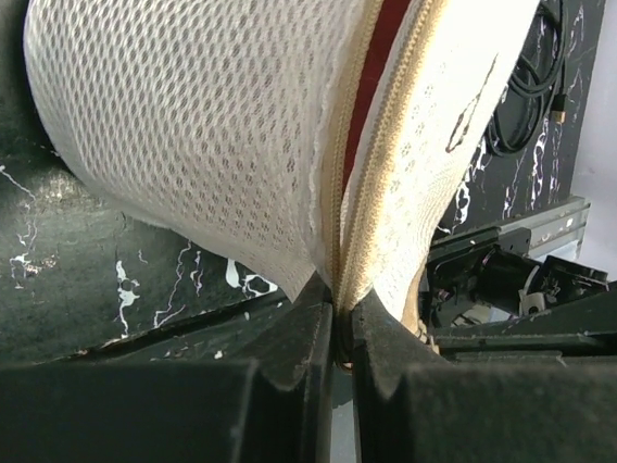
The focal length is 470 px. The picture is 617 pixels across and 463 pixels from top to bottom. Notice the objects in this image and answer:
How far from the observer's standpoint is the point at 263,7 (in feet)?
0.46

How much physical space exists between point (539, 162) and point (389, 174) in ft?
1.65

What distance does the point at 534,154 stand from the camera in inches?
20.66

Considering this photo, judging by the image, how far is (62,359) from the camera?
246mm

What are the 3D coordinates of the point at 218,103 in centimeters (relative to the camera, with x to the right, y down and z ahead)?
(-2.8, -4.1, 15.2)

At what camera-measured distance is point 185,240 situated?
27.2 centimetres

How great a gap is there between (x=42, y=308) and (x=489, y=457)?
9.72 inches

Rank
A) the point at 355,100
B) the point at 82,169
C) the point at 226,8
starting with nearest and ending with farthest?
the point at 355,100
the point at 226,8
the point at 82,169

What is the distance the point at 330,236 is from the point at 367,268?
1.3 centimetres

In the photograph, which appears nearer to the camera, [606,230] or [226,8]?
[226,8]

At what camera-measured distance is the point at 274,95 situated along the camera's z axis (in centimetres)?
14.0

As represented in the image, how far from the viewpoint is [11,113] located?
205 millimetres

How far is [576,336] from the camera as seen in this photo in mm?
171

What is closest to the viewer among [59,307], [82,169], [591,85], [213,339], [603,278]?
[82,169]

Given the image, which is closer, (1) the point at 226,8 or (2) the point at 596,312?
(1) the point at 226,8

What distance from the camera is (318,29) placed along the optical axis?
0.13 meters

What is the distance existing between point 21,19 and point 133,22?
7.2 centimetres

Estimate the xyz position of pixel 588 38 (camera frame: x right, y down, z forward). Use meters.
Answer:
(0.342, -0.236, 0.539)

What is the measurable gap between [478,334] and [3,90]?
0.709ft

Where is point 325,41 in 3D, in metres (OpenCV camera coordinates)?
(0.005, -0.051, 0.126)

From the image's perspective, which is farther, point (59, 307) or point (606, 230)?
point (606, 230)

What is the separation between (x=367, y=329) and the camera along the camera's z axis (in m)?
0.10

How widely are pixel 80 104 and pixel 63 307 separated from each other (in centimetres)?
10.9
